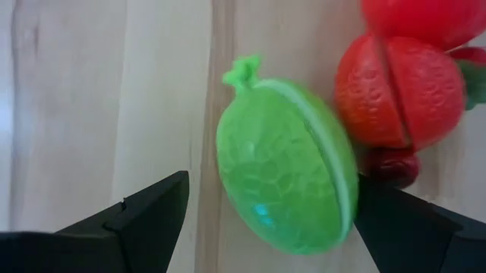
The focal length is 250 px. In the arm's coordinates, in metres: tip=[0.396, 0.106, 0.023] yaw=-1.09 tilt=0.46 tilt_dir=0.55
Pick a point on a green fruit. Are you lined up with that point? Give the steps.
Green fruit: pixel (285, 186)
Where the gripper would land: (267, 181)
Error right in the image: about 0.004 m
Error up in the image: about 0.000 m
Image right, in the arm's axes = (cos(yaw), sin(yaw)) = (cos(-1.09), sin(-1.09)) = (0.462, -0.887)
Image up, in the arm's axes = (-sin(yaw), cos(yaw)) = (0.887, 0.462)
Move = error right * image right + error up * image up = 0.004 * (0.462, -0.887) + 0.000 * (0.887, 0.462) = (0.002, -0.004) m
Goal = tip + move = (0.396, 0.106) + (0.002, -0.004) = (0.398, 0.102) m
Length of the move = sqrt(0.002^2 + (-0.004)^2) = 0.004 m
Lined up (within 0.02 m)? 0.004 < 0.02, so yes
